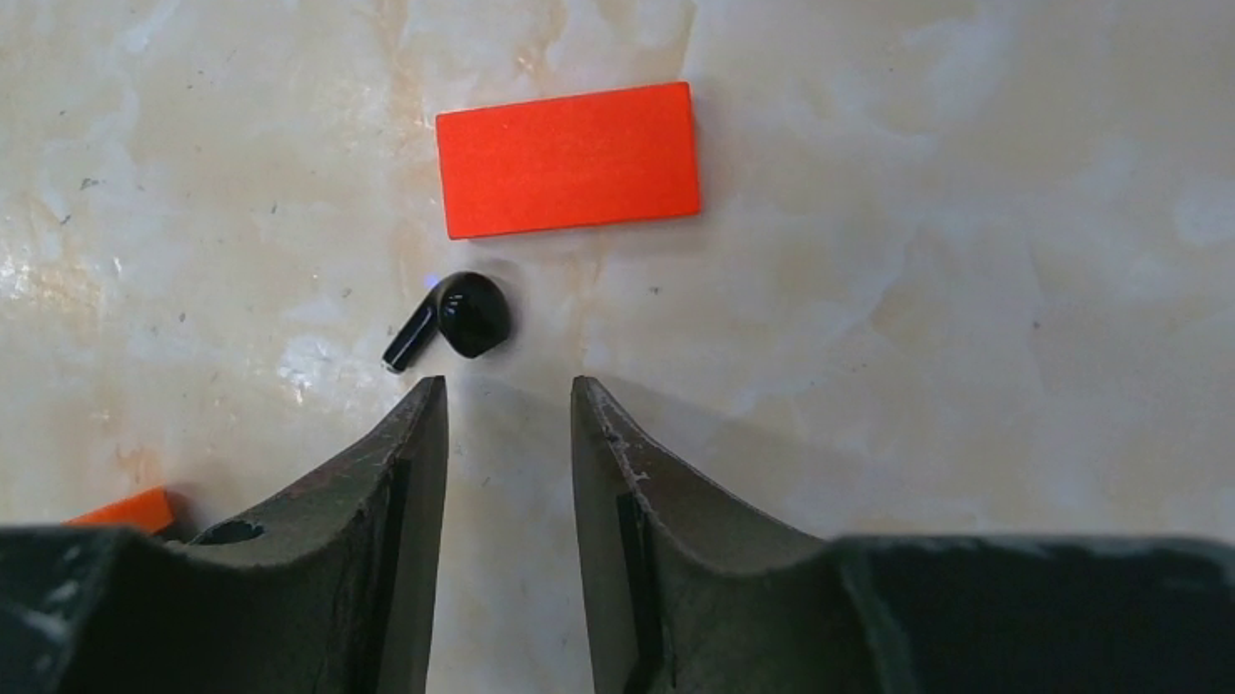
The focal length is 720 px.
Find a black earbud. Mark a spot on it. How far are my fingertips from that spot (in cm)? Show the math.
Where the fingertips would meet: at (508, 400), depth: about 14.9 cm
Black earbud: at (461, 311), depth: about 15.0 cm
Forward = object depth - fingertip depth = 15.0 - 14.9 = 0.1 cm
Right of the fingertips: about -1.0 cm
Down from the fingertips: about -1.8 cm
Total distance = sqrt(forward^2 + right^2 + down^2) = sqrt(0.1^2 + (-1.0)^2 + (-1.8)^2) = 2.1 cm
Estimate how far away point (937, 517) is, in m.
0.145
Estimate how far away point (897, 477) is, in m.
0.146
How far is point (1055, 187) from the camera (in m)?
0.136
